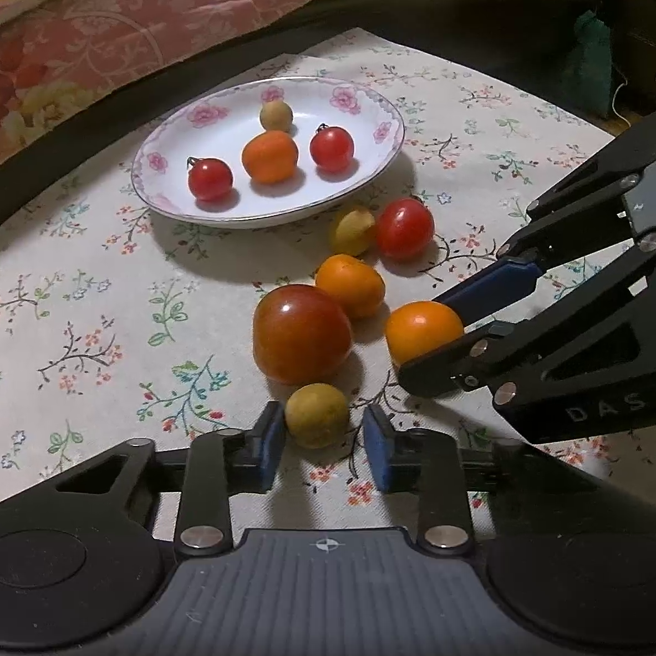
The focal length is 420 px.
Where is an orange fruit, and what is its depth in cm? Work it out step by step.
Pixel: (270, 154)
Opposite edges: (245, 170), (296, 145)
Size in pixels = sqrt((296 - 245)**2 + (170 - 145)**2) = 57 px
Real size ~ 3.4 cm
Distance from the camera = focal length * real size / size in pixels = 420 * 3.4 / 57 = 25.1 cm
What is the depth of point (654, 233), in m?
0.086
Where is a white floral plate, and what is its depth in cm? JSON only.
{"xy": [221, 122], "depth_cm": 29.0}
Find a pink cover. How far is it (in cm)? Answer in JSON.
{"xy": [70, 74], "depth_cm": 24.5}
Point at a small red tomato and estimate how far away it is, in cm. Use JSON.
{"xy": [406, 227], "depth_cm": 20.0}
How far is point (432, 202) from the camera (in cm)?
24.2
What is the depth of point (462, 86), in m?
0.331
